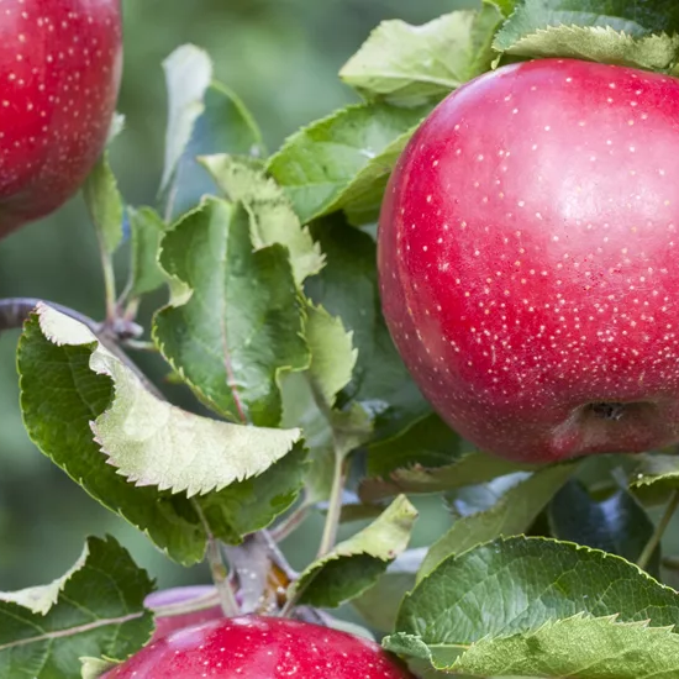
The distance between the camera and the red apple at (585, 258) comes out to four hundred eighteen millimetres.
